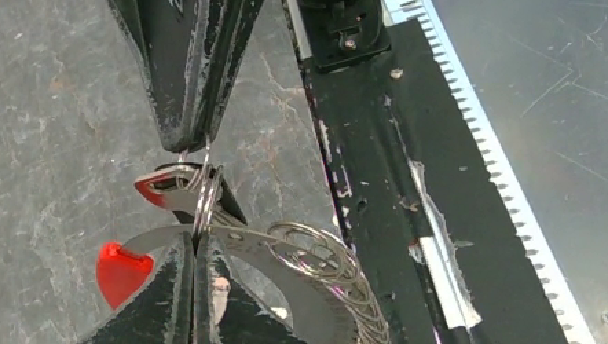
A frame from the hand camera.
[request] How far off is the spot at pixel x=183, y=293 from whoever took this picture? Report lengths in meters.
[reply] Its depth is about 0.102 meters.
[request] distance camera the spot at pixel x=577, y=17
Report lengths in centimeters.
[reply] Its depth is about 53.9 centimeters.
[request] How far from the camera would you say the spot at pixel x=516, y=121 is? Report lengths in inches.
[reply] Estimated at 19.4 inches.
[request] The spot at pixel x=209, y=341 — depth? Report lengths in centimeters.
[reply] About 8.2 centimeters.
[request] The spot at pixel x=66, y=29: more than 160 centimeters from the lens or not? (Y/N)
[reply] N
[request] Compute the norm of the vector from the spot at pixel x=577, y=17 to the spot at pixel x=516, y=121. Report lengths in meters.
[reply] Around 0.119 meters, point to point.
